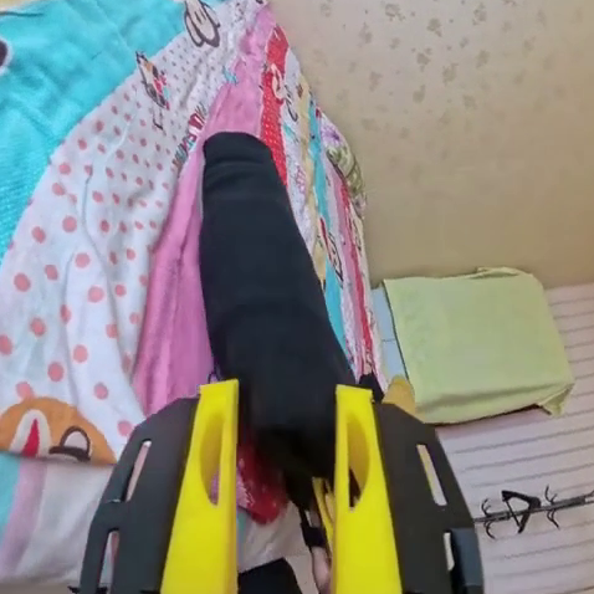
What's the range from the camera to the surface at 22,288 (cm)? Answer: I'd say 16cm.
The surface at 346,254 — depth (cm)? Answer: Somewhere near 139cm.
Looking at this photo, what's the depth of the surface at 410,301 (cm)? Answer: Around 273cm.
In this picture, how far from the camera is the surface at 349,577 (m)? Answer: Roughly 0.05m.
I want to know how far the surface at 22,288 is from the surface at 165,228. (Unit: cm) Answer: About 20cm apart.
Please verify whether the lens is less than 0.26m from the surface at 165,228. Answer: no
